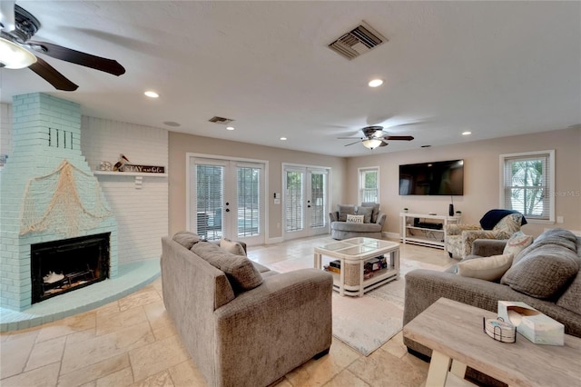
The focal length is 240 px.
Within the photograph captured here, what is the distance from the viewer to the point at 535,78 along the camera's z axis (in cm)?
231

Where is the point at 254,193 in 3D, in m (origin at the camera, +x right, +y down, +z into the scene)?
(-0.84, -0.01, 5.63)

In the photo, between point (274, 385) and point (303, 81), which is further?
point (303, 81)

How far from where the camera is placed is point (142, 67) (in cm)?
214

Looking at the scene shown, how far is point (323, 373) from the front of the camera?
172 centimetres

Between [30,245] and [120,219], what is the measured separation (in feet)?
4.03

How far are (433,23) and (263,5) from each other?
110 centimetres

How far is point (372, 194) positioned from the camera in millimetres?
7250

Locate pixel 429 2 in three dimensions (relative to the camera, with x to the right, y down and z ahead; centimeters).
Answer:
(81, -111, 139)

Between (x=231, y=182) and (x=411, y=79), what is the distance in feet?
12.7

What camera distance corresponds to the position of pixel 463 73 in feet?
7.23

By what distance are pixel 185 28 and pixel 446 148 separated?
5.98m

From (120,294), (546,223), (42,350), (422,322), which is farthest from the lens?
(546,223)

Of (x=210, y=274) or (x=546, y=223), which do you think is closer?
(x=210, y=274)

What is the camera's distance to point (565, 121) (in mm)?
3711

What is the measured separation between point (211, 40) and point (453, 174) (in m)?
5.78

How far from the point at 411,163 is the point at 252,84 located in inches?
203

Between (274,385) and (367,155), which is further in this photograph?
(367,155)

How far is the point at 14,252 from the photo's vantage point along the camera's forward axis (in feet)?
8.38

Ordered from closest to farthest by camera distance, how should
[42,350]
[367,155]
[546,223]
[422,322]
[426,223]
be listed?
[422,322], [42,350], [546,223], [426,223], [367,155]

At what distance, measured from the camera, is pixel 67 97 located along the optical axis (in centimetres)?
288

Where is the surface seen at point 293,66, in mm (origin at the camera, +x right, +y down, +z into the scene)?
(28, -1115, 2109)

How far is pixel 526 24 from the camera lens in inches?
61.9
